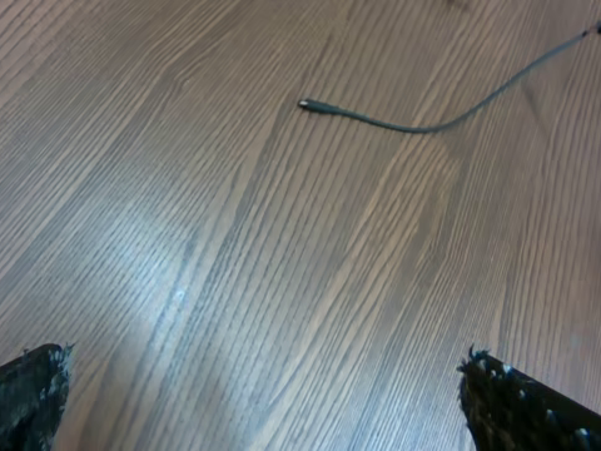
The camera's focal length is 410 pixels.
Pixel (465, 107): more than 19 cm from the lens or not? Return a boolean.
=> true
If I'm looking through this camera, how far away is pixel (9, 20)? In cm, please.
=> It's about 31.7 cm away.
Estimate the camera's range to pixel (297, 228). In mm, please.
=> 357 mm.
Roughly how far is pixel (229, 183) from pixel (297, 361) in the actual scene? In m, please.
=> Straight line: 0.157 m.
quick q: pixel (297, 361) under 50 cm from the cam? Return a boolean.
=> true
